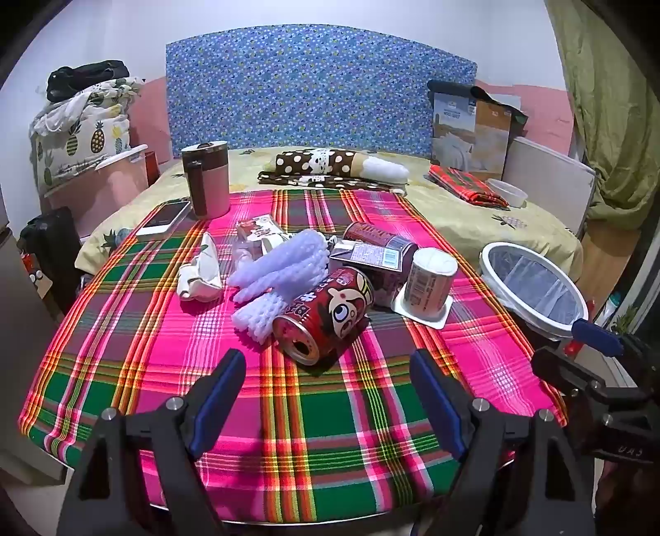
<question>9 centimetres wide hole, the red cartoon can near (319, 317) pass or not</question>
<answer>Yes.</answer>
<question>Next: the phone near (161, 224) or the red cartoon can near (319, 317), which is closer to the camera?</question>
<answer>The red cartoon can.</answer>
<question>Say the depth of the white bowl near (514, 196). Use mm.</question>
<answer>Approximately 925 millimetres.</answer>
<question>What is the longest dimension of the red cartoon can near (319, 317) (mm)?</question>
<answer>Approximately 96 millimetres.</answer>
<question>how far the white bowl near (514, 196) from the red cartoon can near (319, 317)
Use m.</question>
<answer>Approximately 1.26 metres.</answer>
